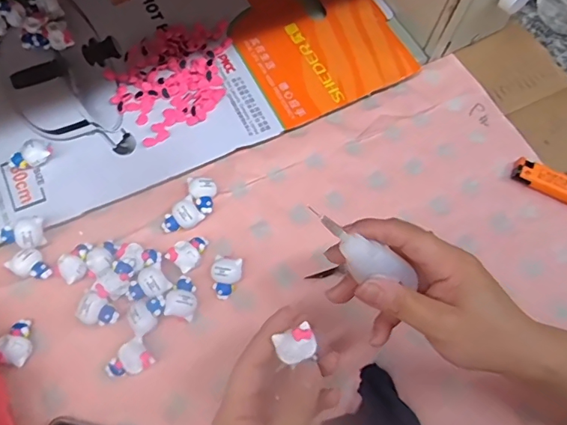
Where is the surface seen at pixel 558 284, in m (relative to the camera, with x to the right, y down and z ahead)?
(0.234, 0.062, 0.427)

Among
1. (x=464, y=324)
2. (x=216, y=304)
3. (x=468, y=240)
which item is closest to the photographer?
(x=464, y=324)

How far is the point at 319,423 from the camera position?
362mm

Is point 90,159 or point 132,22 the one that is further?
point 132,22

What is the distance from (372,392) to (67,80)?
0.394 metres

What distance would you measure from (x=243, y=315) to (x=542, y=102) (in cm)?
37.3

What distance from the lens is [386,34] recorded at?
51.1 cm

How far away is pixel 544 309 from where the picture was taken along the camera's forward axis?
423 millimetres

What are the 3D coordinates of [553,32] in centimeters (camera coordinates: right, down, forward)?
(30.5, -20.4, 56.4)

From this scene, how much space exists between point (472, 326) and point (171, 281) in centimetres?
22.9

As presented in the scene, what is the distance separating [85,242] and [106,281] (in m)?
0.056

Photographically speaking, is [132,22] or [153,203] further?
[132,22]

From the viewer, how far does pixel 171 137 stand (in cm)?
43.6

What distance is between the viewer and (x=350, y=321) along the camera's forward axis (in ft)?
1.310

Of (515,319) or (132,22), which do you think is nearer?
(515,319)

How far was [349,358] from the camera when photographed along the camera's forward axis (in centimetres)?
38.7

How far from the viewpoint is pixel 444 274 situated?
11.63 inches

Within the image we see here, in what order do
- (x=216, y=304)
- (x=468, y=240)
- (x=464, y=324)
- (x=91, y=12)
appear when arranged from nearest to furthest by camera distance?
1. (x=464, y=324)
2. (x=216, y=304)
3. (x=468, y=240)
4. (x=91, y=12)

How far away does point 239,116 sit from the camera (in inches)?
17.92

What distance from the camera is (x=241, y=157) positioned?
0.461 metres

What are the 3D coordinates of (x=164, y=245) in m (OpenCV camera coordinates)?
(-0.102, 0.028, 0.406)

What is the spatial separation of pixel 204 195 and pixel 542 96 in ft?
1.195

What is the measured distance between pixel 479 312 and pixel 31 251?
33.2 centimetres
